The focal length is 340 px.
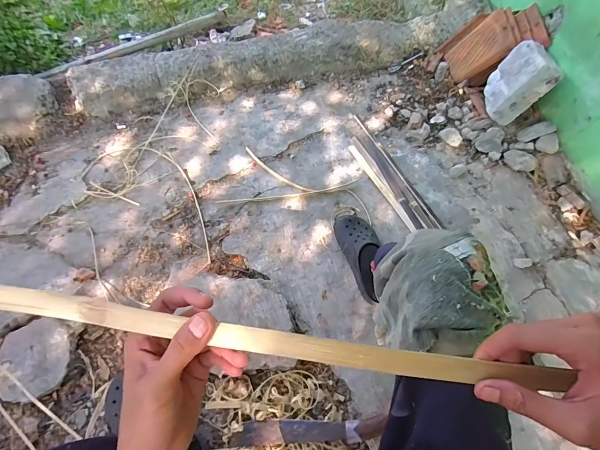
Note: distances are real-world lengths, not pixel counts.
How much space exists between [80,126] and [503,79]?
1.64m

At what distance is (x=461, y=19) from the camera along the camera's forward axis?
61.33 inches

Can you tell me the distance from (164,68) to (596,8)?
1556mm

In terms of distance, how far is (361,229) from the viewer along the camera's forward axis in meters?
1.01

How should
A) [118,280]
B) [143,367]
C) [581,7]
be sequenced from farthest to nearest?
1. [581,7]
2. [118,280]
3. [143,367]

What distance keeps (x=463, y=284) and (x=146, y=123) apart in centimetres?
133.7

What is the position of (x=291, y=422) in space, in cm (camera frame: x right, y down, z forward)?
(-2.0, 45.8, 78.3)

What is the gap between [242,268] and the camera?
1.01 metres

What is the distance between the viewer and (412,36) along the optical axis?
1.56m

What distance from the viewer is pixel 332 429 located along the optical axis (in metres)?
0.78

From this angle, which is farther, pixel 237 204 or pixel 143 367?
pixel 237 204

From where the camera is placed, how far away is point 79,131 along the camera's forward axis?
1.35 meters

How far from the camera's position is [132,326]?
263mm

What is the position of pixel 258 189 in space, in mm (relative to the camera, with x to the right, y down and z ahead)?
(-145, -125, 1184)

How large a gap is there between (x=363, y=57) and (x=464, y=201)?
827 mm

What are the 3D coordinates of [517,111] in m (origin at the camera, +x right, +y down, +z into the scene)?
(0.792, -0.412, 1.227)

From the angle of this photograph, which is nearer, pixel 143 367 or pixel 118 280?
pixel 143 367

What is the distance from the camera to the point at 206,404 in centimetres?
76.8

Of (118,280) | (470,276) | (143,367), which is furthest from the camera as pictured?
(118,280)

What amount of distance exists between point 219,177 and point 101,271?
0.48 meters

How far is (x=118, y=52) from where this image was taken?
1595 millimetres

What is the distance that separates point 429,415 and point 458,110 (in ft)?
4.17
